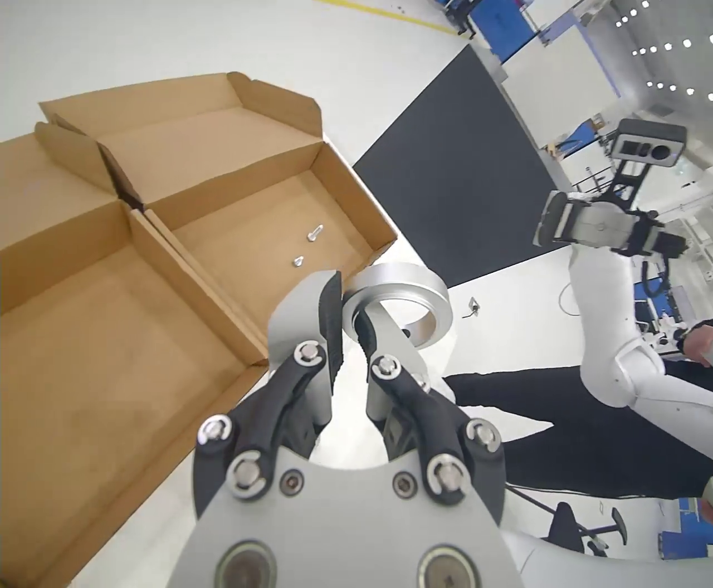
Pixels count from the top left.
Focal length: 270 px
farther from camera: the point at (527, 309) or the point at (377, 68)?
The point at (527, 309)
What is the Euclidean distance between the point at (117, 107) and the point at (594, 432)?
Approximately 129.2 centimeters
Is the point at (613, 323) nearer than 20 centimeters to the camera or not?
Nope
The point at (183, 290) — depth?
Approximately 30.5 centimeters
What's the distance from my viewpoint to the point at (123, 37)?
Approximately 102.5 centimeters
Along the viewing direction, how far away is the point at (117, 107)?
Approximately 35.9 centimeters
Depth estimate for the point at (594, 432), please.
Approximately 71.0 centimeters
